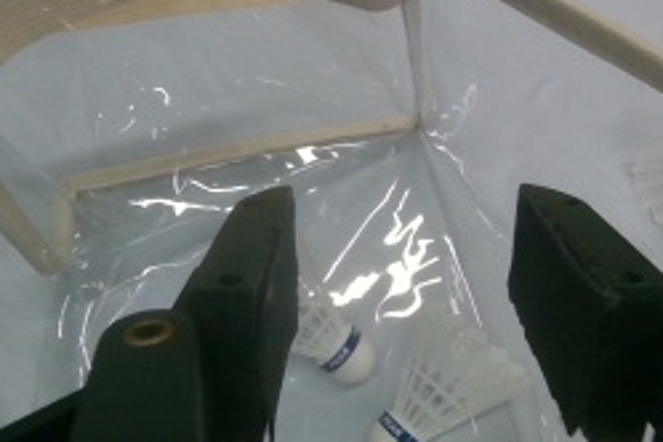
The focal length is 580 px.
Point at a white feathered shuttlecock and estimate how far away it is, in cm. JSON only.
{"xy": [331, 339], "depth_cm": 28.9}
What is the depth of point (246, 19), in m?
0.365
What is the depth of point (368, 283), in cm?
31.8
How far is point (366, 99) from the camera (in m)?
0.358
